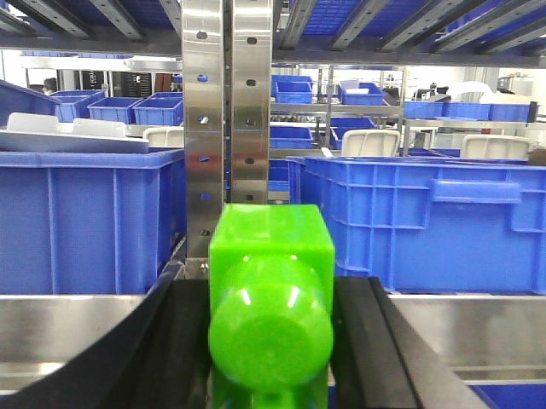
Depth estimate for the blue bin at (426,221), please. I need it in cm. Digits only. 48.0
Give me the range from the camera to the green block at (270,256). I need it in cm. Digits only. 9.7
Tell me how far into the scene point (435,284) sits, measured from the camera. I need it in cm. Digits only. 49.5
